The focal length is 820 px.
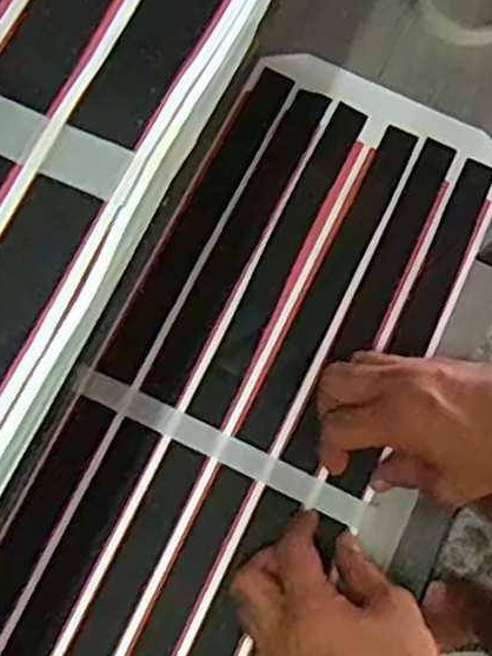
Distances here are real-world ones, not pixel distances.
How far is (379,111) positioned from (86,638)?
1.398 ft

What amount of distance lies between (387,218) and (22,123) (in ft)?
1.218

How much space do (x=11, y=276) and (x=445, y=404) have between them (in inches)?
9.96

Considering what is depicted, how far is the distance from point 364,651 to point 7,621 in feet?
0.779

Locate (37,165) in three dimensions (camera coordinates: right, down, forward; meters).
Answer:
(-0.070, -0.054, 0.272)

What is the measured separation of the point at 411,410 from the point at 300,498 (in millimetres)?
115

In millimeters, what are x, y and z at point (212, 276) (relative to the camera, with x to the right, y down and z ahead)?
(-24, -37, 580)

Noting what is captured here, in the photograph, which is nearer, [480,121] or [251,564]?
[251,564]

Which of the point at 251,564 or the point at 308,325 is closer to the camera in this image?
the point at 251,564

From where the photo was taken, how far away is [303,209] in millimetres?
600

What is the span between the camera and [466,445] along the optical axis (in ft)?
1.522

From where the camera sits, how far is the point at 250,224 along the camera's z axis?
59.4cm

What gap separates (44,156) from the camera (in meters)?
0.272

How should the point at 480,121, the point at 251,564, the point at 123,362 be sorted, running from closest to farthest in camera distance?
the point at 251,564 → the point at 123,362 → the point at 480,121

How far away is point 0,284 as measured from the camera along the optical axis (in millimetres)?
438

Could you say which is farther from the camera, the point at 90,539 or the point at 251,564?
the point at 90,539

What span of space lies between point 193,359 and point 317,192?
0.155 metres

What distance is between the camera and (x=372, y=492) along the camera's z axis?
21.73 inches

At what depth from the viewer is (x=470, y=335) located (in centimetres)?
137.0

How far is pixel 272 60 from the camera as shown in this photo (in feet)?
2.012

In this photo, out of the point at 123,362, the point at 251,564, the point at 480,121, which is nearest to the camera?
the point at 251,564

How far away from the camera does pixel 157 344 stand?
1.856 feet

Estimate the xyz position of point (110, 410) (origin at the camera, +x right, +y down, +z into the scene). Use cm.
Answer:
(-9.2, 5.5, 56.0)
